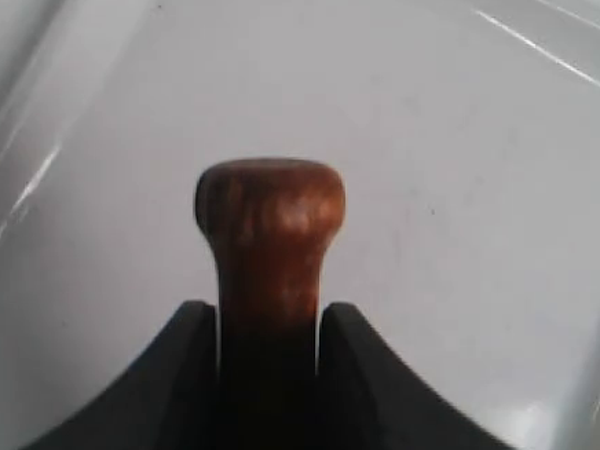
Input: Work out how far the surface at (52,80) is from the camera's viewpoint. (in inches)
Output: It's about 7.7 inches away.
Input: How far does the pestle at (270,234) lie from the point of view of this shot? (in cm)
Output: It's 10.2 centimetres away.
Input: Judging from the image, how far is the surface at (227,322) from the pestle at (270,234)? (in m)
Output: Around 0.016 metres, point to point.
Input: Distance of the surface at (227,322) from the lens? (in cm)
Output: Close to 10.7 centimetres.
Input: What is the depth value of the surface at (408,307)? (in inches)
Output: Around 8.0 inches.
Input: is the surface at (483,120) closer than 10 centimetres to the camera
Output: no
